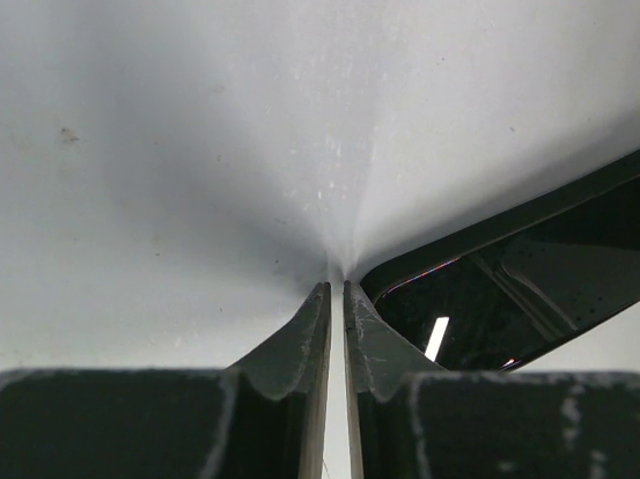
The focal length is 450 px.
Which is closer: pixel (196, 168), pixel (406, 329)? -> pixel (196, 168)
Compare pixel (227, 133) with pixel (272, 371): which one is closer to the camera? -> pixel (272, 371)
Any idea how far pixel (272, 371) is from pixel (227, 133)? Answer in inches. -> 2.5
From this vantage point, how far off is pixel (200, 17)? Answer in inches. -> 4.0
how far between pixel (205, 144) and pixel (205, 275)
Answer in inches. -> 1.5
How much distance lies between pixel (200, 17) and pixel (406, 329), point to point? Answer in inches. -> 4.4
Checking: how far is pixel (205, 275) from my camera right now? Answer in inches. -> 5.2
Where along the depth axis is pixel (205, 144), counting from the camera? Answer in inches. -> 4.5
